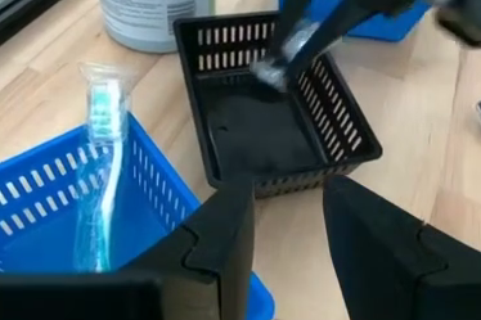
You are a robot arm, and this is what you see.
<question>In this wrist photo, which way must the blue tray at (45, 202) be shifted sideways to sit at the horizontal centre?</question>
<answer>right</answer>
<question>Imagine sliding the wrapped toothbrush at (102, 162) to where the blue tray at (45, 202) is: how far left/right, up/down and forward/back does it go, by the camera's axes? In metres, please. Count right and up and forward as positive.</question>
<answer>-0.046, -0.028, 0.027</answer>
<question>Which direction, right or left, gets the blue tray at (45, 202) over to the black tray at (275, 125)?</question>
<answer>right</answer>
